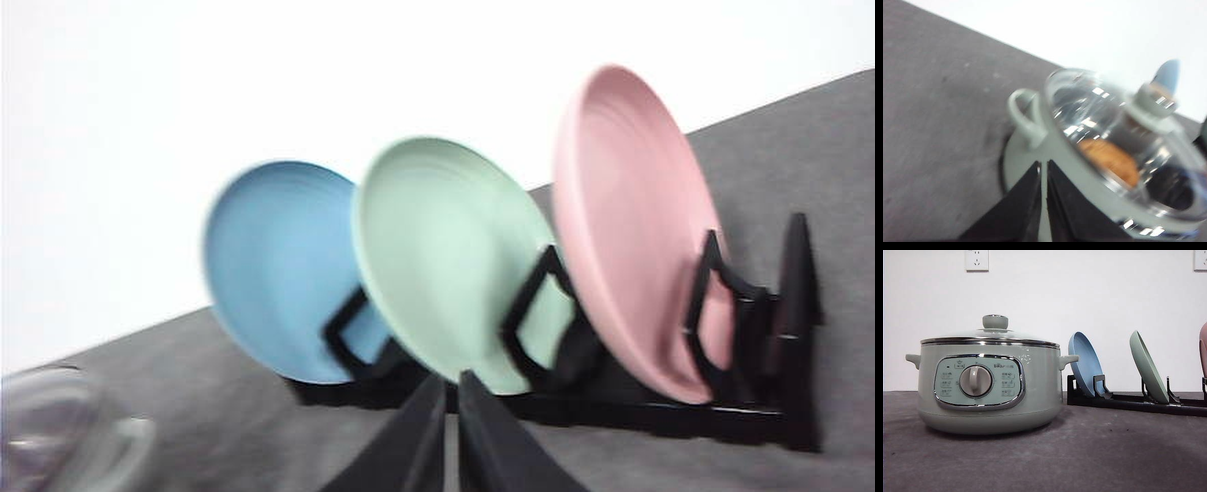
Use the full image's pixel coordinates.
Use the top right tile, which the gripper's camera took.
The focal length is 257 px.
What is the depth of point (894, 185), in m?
0.278
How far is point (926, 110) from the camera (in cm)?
38.6
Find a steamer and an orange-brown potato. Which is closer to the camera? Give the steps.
Steamer: pixel (1028, 140), depth ~ 28.1 cm
Orange-brown potato: pixel (1110, 160), depth ~ 32.4 cm
Depths: 28.1 < 32.4
Closer to the camera: steamer
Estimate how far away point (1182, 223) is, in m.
0.245
